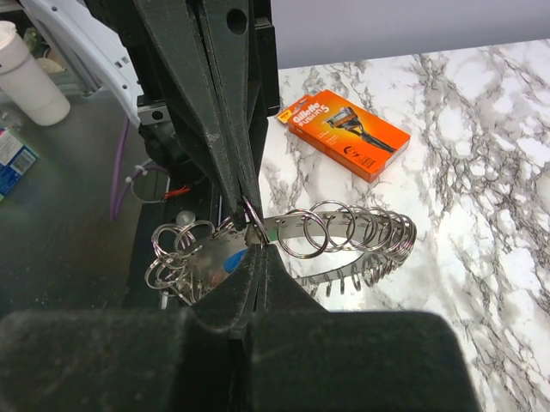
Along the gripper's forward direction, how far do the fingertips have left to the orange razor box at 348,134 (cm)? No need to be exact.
About 36 centimetres, forward only.
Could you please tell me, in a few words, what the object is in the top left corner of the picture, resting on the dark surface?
A white cylindrical container
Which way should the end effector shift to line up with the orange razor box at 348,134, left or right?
It's right for the orange razor box at 348,134.
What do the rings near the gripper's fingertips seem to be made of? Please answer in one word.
Metal
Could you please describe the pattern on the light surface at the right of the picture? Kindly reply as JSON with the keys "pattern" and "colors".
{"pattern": "marbled veins", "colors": ["white", "grey"]}
